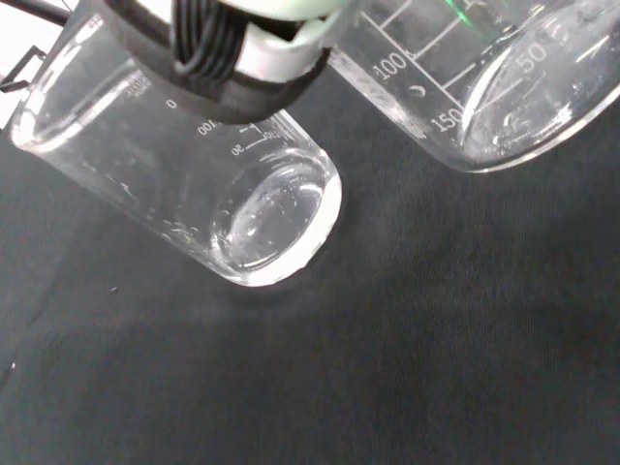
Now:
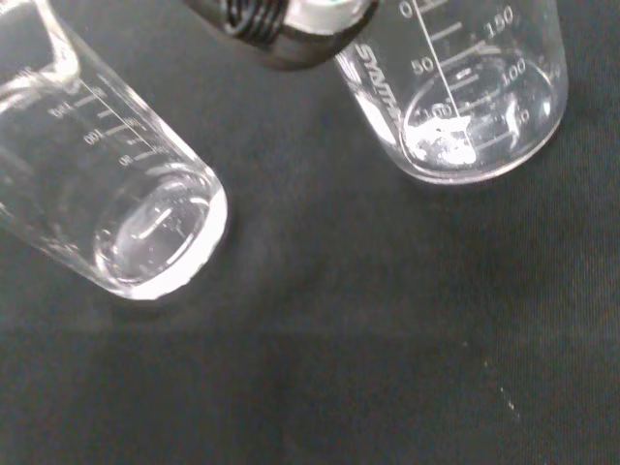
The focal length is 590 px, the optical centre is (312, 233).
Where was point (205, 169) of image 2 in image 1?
[318, 151]
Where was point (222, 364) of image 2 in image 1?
[350, 346]
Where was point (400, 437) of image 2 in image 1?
[571, 413]
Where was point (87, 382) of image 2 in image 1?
[210, 371]
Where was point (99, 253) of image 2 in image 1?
[215, 239]
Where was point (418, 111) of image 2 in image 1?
moved
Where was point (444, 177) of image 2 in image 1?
moved
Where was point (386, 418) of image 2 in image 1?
[550, 393]
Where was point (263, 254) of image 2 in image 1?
[385, 230]
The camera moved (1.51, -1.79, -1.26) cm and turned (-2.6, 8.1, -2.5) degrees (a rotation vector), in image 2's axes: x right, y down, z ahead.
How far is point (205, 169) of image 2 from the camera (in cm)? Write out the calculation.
Match in image 1: (318, 151)
Lens distortion: small
Corrected for the turn = (318, 151) rotated by (2.6, -8.1, 2.5) degrees = (238, 121)
Disparity in y = 121 - 169 = -48 px
Pixels from centre = 121 - 233 = -112 px
Depth = (focal length × move down - pixels from centre × move ahead) / disparity = (590 × (-1.79) - (-112) × (-1.26)) / (-48) = (-1056.1 - 141.12) / (-48) = -1197.22 / (-48) = 24.9 cm
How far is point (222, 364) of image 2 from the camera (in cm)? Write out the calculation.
Match in image 1: (350, 346)
Lens distortion: small
Corrected for the turn = (350, 346) rotated by (2.6, -8.1, 2.5) degrees = (262, 318)
Disparity in y = 318 - 364 = -46 px
Pixels from centre = 318 - 233 = 85 px
Depth = (focal length × move down - pixels from centre × move ahead) / disparity = (590 × (-1.79) - 85 × (-1.26)) / (-46) = (-1056.1 - (-107.1)) / (-46) = -949 / (-46) = 20.6 cm
